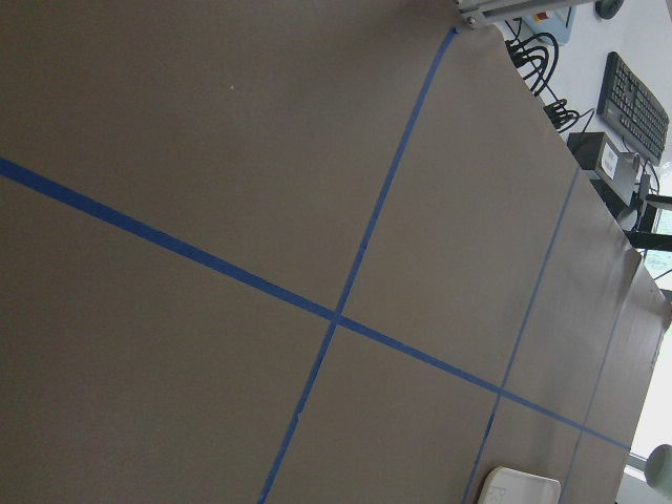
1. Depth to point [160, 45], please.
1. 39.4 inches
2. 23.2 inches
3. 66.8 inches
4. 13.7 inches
4
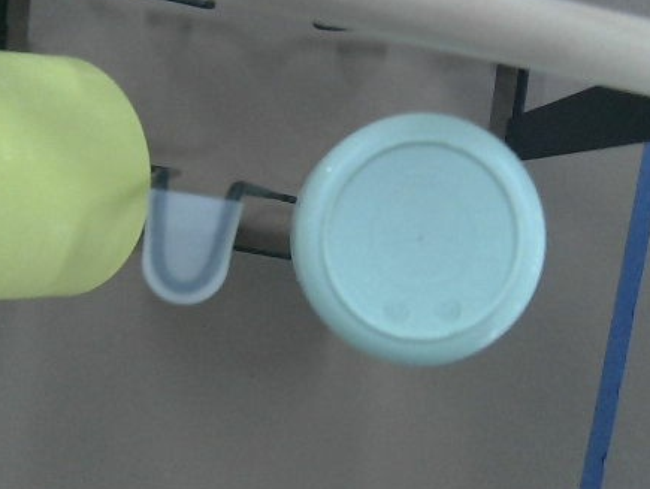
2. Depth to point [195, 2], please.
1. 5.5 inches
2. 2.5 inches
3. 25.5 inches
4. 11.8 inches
4
